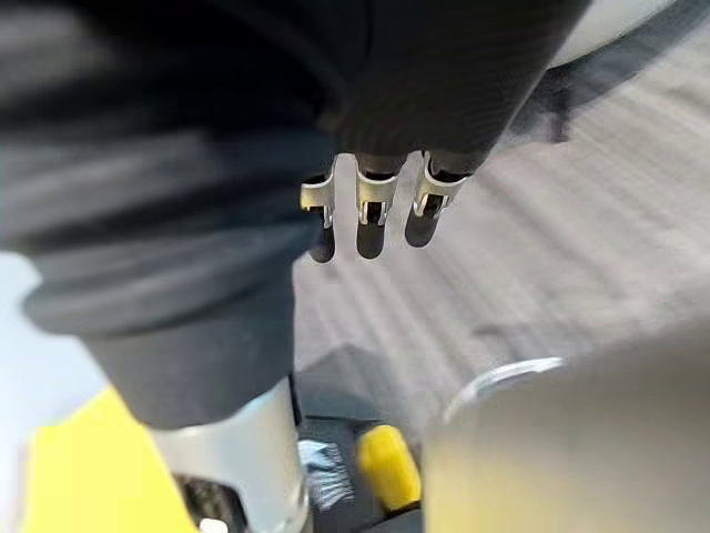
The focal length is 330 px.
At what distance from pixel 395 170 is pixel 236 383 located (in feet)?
0.263

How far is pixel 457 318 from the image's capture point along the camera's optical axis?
602 mm

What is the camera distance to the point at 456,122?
0.222 ft

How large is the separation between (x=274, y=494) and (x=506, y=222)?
2.144ft

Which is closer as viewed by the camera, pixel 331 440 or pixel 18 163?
pixel 18 163

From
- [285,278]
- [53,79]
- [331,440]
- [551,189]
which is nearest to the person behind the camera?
[53,79]

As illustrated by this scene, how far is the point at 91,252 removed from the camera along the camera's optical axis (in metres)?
0.045

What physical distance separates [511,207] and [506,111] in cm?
63.1

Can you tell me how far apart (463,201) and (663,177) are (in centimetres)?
31.0

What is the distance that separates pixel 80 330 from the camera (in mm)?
48

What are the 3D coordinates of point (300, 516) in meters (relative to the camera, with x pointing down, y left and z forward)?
(0.054, 0.011, 0.077)

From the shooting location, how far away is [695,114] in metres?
0.538

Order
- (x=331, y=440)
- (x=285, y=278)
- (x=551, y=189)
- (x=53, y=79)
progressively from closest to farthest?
1. (x=53, y=79)
2. (x=285, y=278)
3. (x=331, y=440)
4. (x=551, y=189)

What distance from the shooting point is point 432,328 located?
61.6cm

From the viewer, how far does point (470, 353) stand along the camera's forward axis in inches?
22.47

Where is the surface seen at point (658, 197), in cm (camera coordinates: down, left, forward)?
(-13.1, -49.2, 52.4)

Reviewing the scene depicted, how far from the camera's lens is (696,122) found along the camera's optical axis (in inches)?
21.02

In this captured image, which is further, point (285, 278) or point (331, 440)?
point (331, 440)

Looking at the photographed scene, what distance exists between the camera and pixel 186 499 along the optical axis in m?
0.063

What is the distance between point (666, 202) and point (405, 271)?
0.425 metres

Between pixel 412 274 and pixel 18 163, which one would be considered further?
pixel 412 274

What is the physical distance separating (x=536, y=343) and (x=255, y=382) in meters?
0.573

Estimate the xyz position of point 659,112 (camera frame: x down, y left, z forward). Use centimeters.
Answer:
(-28.8, -53.8, 56.6)
